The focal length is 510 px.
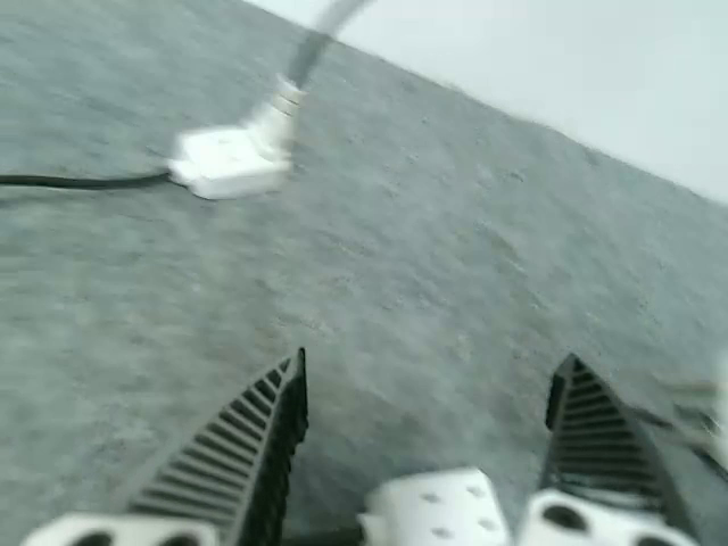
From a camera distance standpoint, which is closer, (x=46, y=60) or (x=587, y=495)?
(x=587, y=495)

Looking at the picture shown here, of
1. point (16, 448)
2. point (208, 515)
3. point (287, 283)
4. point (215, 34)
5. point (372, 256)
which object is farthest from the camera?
point (215, 34)

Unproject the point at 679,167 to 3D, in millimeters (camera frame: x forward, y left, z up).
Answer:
(556, -344, 115)

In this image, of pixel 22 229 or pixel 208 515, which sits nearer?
pixel 208 515

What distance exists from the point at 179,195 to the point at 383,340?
0.123 meters

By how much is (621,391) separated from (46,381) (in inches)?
11.78

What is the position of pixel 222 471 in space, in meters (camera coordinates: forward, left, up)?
(0.086, 0.023, -0.033)

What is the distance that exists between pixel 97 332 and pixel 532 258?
27.3 centimetres

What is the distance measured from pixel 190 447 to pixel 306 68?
1.104 feet

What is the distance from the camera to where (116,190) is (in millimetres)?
235

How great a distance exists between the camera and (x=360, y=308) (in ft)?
0.849

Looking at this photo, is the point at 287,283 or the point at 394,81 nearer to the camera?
the point at 287,283

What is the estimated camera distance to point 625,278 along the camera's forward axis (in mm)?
395

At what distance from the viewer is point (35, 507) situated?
153 mm

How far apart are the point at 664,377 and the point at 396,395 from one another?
0.694 ft

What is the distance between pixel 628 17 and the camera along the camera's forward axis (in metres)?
0.431

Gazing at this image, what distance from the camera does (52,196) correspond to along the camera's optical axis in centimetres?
21.8

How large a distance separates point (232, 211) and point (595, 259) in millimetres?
279

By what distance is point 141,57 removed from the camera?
0.300m

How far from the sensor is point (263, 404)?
0.102 meters

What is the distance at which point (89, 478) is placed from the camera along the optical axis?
0.538ft

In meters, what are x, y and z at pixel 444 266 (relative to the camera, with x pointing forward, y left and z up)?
(0.308, -0.050, 0.005)

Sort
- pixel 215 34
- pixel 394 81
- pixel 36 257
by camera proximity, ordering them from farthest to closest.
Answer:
pixel 394 81 → pixel 215 34 → pixel 36 257
